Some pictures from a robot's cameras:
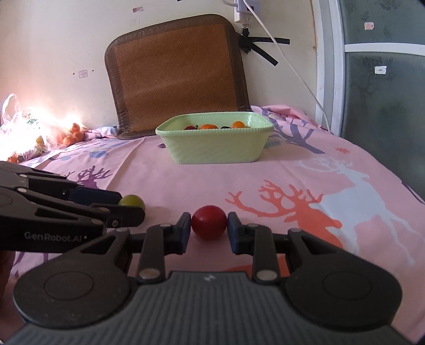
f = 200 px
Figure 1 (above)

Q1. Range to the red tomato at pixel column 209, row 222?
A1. Around 5.1 inches.

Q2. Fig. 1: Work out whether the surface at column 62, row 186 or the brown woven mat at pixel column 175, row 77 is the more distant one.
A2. That's the brown woven mat at pixel column 175, row 77.

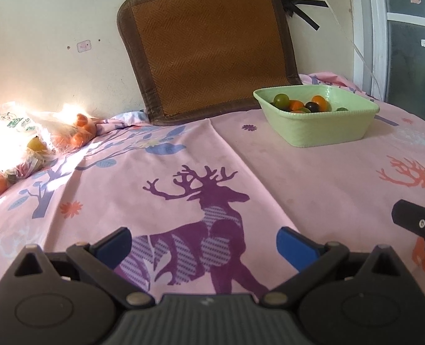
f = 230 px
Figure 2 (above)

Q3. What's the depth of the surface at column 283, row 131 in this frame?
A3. Close to 12.1 inches.

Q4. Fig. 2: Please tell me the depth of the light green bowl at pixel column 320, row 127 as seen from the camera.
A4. 10.6 inches.

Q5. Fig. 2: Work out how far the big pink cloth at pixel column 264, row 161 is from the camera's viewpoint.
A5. Roughly 10.9 inches.

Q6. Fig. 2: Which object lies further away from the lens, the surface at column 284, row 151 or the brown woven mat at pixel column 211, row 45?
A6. It's the brown woven mat at pixel column 211, row 45.

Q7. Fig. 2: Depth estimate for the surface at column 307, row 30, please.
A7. Roughly 19.7 inches.

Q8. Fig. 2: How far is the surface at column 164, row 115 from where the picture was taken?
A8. I'd say 19.4 inches.

